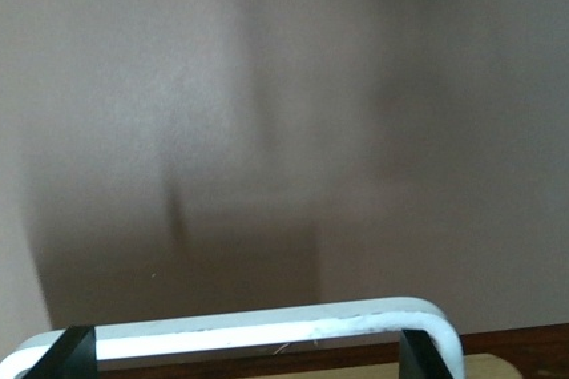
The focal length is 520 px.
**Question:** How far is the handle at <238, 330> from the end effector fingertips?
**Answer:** The fingertips are 6 millimeters from the handle at <238, 330>.

